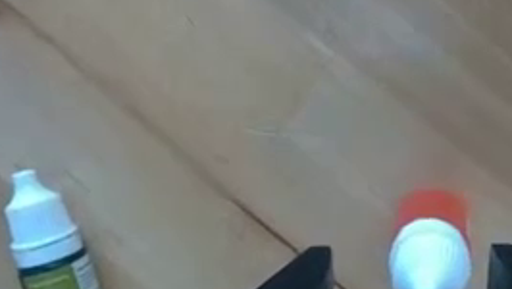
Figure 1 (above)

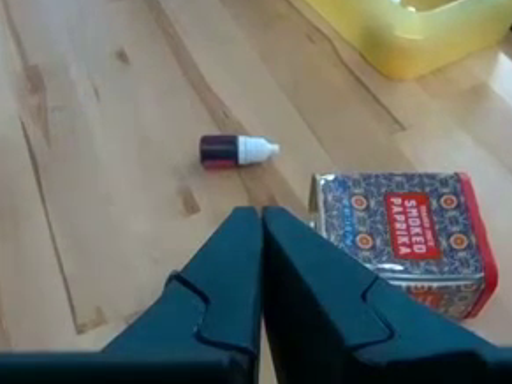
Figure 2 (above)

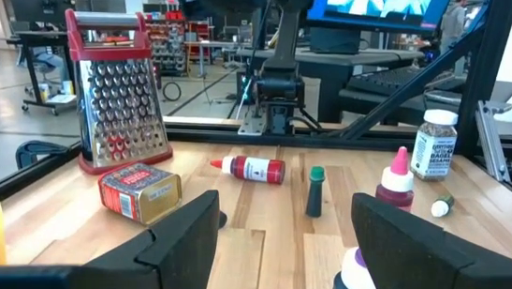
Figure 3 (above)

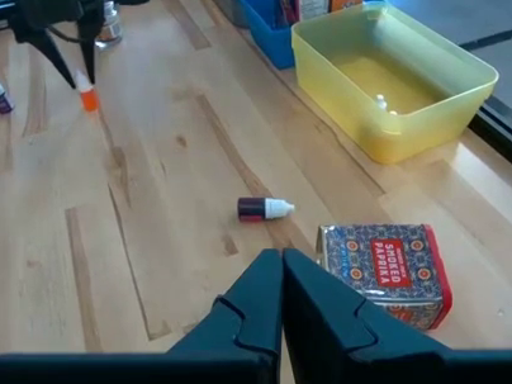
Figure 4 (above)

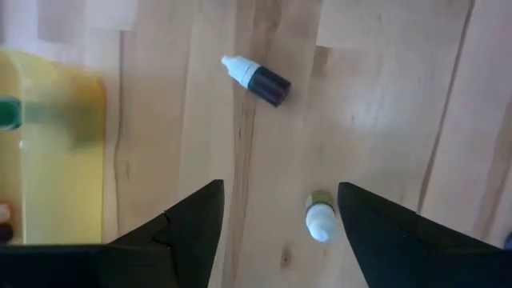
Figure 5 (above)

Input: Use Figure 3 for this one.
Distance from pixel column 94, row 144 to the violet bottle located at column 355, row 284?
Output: Looks like 451mm.
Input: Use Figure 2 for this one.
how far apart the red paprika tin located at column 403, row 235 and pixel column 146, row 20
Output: I'd say 276mm.
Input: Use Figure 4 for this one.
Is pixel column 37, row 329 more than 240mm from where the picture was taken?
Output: Yep.
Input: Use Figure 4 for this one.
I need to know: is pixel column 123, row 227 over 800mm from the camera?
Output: Nope.
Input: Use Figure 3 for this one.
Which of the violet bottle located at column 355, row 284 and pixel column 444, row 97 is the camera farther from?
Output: It's pixel column 444, row 97.
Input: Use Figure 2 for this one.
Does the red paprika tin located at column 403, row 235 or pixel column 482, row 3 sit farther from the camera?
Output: The farther one is pixel column 482, row 3.
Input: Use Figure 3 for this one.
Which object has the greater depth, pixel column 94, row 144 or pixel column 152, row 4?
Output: Farther: pixel column 152, row 4
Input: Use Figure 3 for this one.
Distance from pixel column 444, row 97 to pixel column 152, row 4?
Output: Somewhere around 4778mm.
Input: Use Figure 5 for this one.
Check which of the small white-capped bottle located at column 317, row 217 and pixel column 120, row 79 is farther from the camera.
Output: Pixel column 120, row 79 is deeper.
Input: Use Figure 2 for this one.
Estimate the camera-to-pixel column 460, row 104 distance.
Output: Roughly 393mm from the viewpoint.
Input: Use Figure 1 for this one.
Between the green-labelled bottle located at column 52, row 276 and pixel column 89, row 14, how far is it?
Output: I get 72mm.
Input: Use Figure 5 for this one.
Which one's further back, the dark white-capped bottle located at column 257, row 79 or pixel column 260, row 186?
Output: Pixel column 260, row 186 lies farther out.
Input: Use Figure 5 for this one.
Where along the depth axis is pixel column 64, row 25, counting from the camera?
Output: Approximately 201mm.
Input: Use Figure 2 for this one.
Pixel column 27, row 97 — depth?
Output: Around 398mm.
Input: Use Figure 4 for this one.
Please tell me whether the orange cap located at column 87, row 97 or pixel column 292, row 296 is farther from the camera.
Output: Looks like the orange cap located at column 87, row 97.
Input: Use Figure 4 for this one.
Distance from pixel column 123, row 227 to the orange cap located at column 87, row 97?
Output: ~189mm
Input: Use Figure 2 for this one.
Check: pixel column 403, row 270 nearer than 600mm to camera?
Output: Yep.
